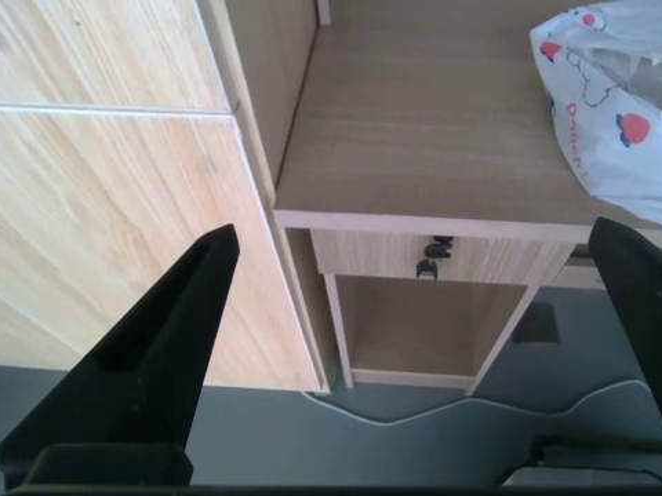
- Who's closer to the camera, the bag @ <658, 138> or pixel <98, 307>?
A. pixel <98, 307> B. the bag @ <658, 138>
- B
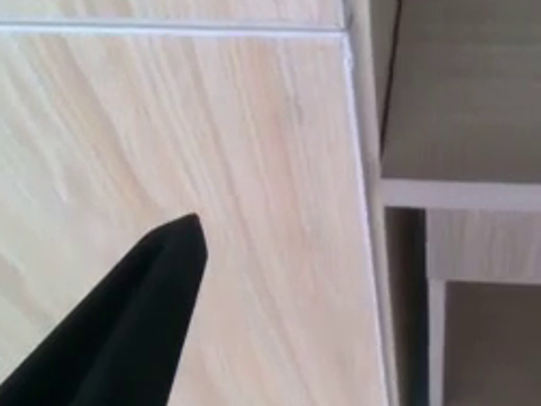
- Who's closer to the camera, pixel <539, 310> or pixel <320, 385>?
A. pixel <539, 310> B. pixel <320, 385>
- B
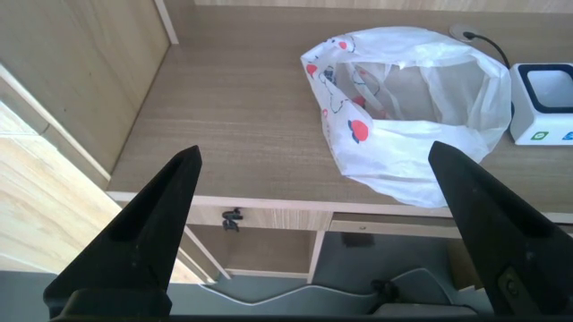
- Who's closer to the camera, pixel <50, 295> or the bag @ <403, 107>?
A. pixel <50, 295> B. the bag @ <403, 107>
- A
